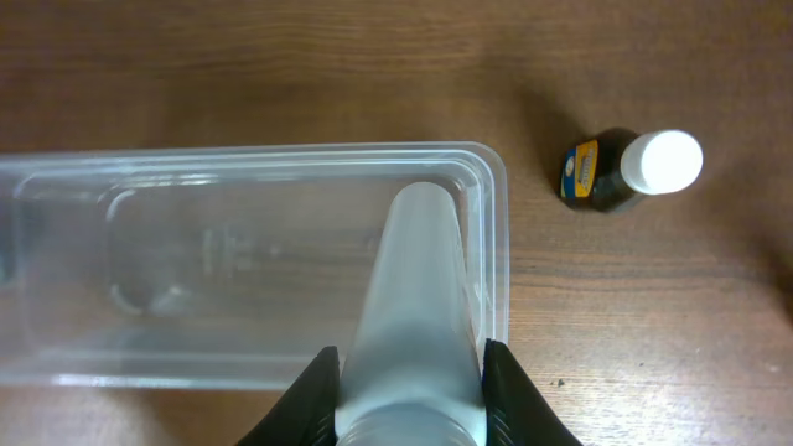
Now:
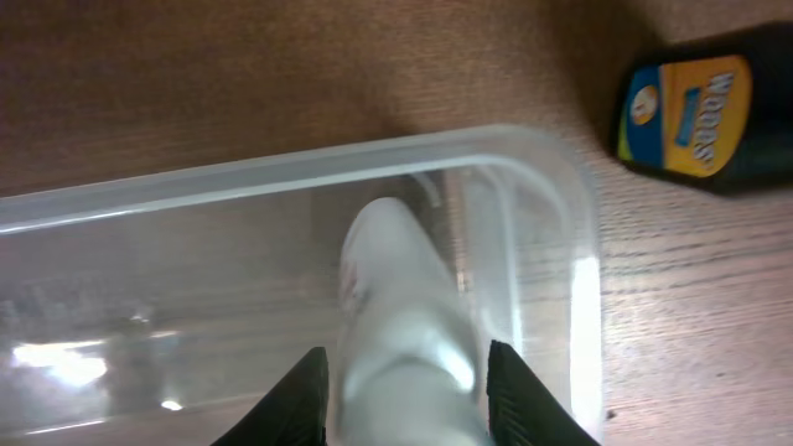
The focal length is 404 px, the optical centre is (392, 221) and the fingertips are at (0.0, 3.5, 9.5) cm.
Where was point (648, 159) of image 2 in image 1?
[570, 193]
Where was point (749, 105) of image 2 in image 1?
[597, 160]
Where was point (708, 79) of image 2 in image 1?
[588, 151]
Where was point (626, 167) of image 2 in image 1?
[564, 204]
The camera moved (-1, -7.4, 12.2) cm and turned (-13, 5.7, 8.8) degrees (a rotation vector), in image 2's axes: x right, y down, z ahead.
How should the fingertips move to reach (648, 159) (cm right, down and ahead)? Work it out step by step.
Same point in image 1: (570, 193)
Lens distortion: small
Without the rotation = (570, 193) rotated by (13, -5.7, -8.8) degrees = (518, 76)
Disparity in x = 518 - 648 = -130 px
Pixels from centre = 518 - 392 = 126 px
Depth = (focal length · move right - pixels from centre · move ahead) / disparity = (404 · (-1) - 126 · 12.2) / (-130) = (-404 - 1537.2) / (-130) = -1941.2 / (-130) = 14.9 cm
Right of the camera ≈ 9.6 cm
Down from the camera ≈ -2.3 cm
From the fingertips = (right, down, depth) - fingertips = (9.6, -2.3, 14.9) - (0.0, 3.5, 9.5) = (9.6, -5.8, 5.4) cm
Is that point where the fingertips would close? no
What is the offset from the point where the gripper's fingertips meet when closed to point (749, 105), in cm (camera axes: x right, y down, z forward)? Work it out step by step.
Same point in image 1: (597, 160)
Lens distortion: small
Without the rotation = (597, 160) rotated by (13, -5.7, -8.8) degrees = (542, 37)
Disparity in x = 542 - 749 = -207 px
Pixels from centre = 542 - 392 = 150 px
Depth = (focal length · move right - pixels from centre · move ahead) / disparity = (404 · (-1) - 150 · 12.2) / (-207) = (-404 - 1830) / (-207) = -2234 / (-207) = 10.8 cm
Right of the camera ≈ 9.7 cm
Down from the camera ≈ -3.1 cm
From the fingertips = (right, down, depth) - fingertips = (9.7, -3.1, 10.8) - (0.0, 3.5, 9.5) = (9.7, -6.6, 1.3) cm
Is that point where the fingertips would close? no
